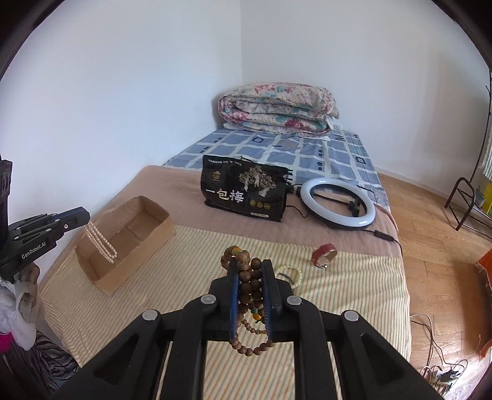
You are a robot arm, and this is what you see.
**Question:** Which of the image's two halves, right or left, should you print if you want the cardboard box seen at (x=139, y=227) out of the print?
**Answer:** right

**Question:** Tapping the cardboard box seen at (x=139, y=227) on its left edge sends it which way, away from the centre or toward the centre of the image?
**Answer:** toward the centre

